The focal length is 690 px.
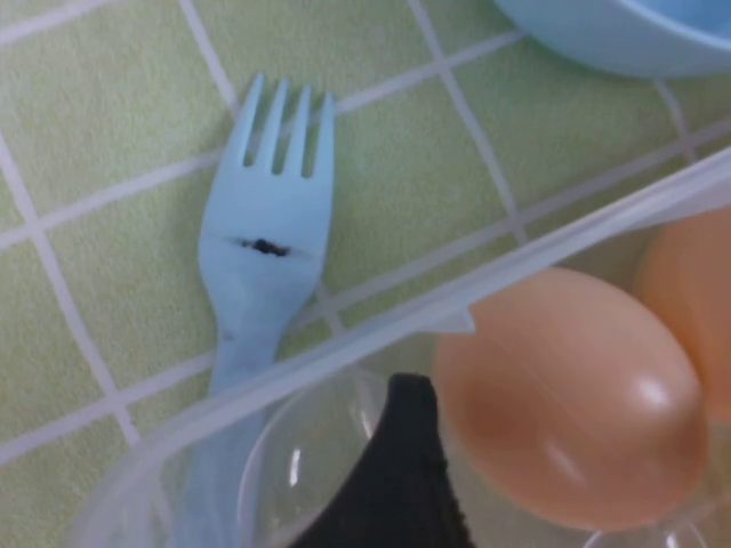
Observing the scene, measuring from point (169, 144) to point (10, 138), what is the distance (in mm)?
32

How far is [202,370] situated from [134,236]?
32 mm

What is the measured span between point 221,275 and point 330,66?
5.3 centimetres

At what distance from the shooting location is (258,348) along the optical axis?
0.15 meters

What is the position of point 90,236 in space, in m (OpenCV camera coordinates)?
(-0.060, -0.009, 0.150)

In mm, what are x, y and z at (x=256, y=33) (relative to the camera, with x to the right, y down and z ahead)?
(-25, -55, 156)

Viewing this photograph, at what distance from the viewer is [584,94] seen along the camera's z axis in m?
0.16

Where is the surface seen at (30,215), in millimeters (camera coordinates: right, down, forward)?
(-71, -14, 147)

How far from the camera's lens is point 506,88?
162 mm

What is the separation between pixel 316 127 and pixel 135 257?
49 mm

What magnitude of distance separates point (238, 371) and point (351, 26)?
81mm

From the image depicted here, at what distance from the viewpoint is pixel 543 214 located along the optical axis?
0.16 m

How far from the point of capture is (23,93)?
0.15m

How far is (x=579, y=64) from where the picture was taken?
166mm

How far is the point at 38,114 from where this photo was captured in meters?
0.15

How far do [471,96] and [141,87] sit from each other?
0.07 metres

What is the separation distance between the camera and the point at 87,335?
149 mm

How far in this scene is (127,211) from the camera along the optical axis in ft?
0.49
